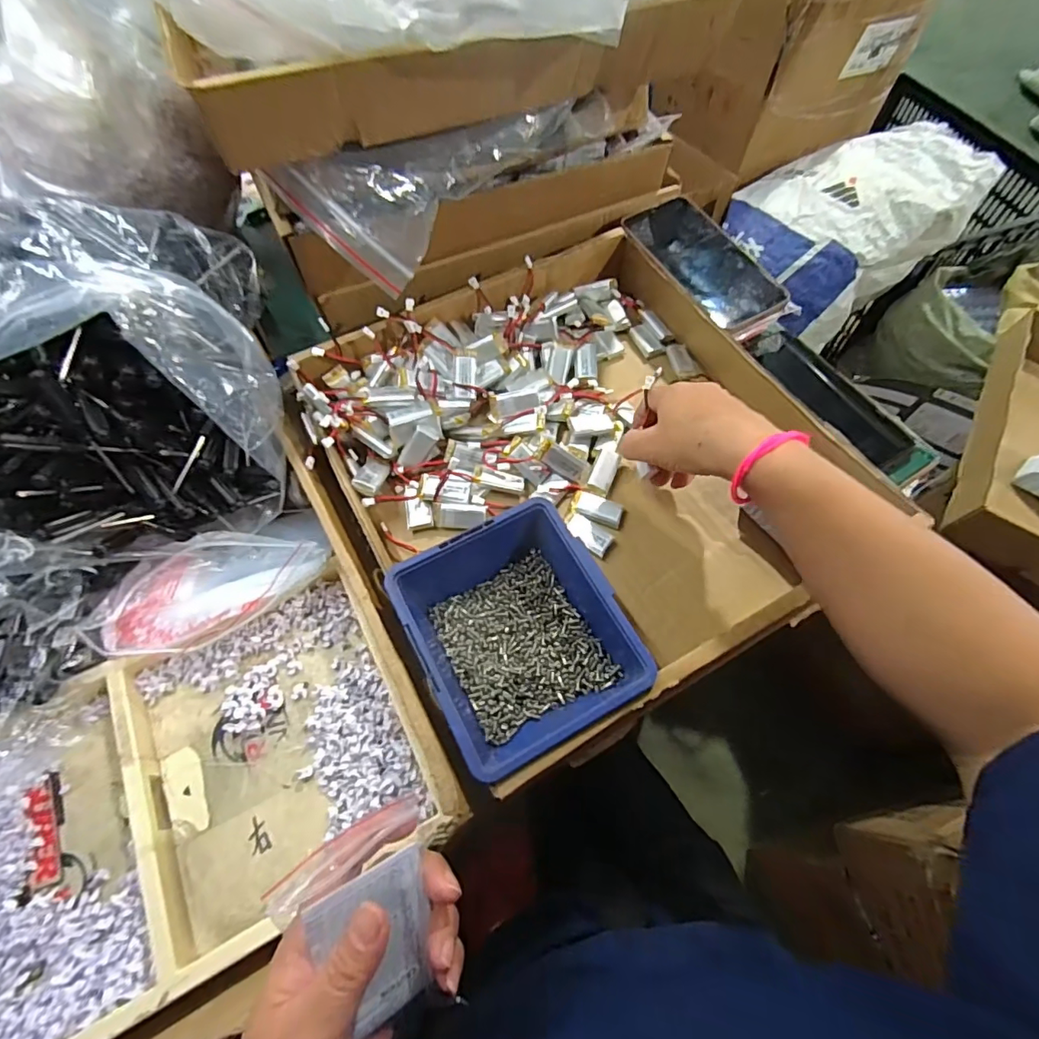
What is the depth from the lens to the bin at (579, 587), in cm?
34.4
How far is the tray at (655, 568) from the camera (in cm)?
41.0
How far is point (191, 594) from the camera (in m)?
0.34
